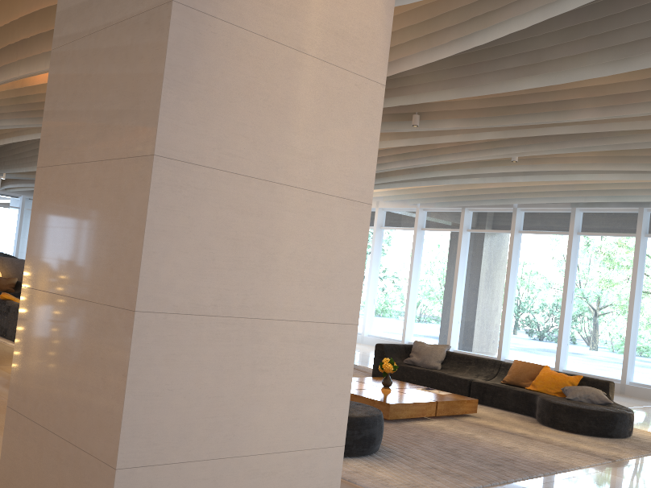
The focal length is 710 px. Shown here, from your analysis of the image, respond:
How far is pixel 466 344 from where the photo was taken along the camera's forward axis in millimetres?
15995

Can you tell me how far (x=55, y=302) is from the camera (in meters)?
3.43

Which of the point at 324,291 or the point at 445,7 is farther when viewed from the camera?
the point at 445,7

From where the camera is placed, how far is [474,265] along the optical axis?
16.1 metres

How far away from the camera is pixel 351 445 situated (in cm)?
587

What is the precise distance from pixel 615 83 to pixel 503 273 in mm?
8677

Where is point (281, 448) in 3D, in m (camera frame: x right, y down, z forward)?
(-0.21, 0.97, 3.36)

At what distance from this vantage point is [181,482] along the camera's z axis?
118 inches

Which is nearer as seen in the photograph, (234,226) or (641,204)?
(234,226)

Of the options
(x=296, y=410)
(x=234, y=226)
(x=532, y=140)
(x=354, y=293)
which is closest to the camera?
(x=234, y=226)

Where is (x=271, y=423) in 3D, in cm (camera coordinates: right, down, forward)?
(-25, 84, 331)

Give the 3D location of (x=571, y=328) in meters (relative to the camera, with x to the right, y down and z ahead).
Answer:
(4.94, 1.71, 14.14)

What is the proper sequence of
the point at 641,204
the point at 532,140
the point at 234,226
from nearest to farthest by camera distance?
the point at 234,226 → the point at 532,140 → the point at 641,204

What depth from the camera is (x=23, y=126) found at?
12498mm

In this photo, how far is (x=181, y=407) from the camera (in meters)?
3.00

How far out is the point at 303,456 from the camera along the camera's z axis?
11.3 feet

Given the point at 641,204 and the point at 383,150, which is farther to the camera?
the point at 641,204

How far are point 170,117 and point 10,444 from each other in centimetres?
195

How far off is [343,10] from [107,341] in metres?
1.91

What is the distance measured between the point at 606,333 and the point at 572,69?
8.51 meters

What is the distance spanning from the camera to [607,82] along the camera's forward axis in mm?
7142

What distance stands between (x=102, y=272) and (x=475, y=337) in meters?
13.6

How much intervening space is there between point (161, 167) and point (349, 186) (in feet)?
3.41
